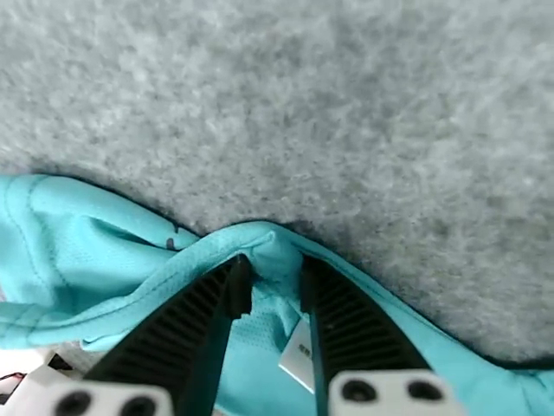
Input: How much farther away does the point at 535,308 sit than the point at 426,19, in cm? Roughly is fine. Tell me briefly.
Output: 5 cm farther.
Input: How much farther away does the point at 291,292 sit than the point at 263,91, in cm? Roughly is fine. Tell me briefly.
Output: 4 cm farther.
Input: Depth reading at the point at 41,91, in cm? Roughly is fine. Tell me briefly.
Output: 10 cm, roughly.
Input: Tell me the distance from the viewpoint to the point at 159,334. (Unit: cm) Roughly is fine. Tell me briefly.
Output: About 9 cm from the camera.
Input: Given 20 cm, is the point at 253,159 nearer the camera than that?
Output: yes
